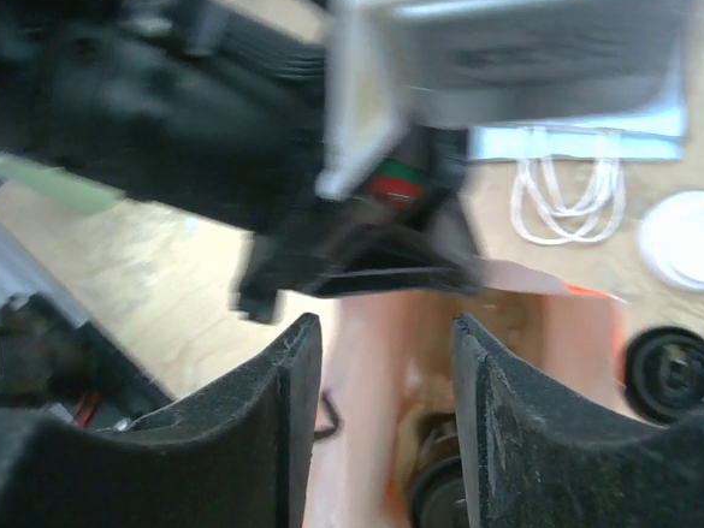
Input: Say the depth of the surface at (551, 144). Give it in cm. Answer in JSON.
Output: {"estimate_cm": 50.4}
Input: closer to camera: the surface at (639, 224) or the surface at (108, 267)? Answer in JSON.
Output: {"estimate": "surface at (639, 224)"}
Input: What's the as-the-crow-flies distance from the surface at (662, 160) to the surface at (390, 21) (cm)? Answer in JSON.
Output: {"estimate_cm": 51.0}
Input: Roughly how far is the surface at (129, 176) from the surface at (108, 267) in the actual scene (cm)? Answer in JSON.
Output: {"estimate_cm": 50.8}
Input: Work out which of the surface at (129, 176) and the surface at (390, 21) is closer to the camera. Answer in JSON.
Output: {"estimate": "surface at (390, 21)"}
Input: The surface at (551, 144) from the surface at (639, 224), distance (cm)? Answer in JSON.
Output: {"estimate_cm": 11.4}
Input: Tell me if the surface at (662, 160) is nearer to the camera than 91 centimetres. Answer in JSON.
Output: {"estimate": true}
